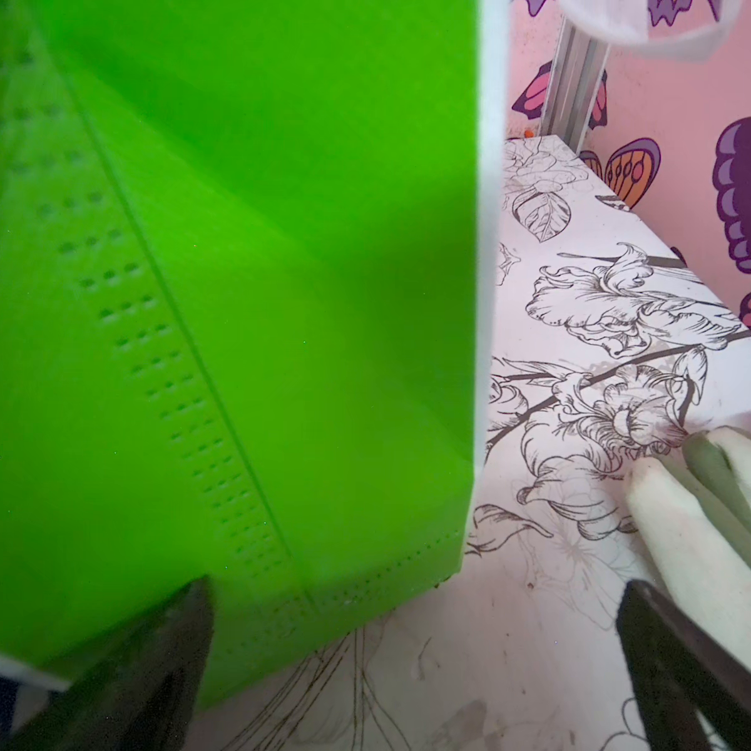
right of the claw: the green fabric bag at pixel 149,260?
no
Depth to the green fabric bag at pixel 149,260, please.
2.1 inches
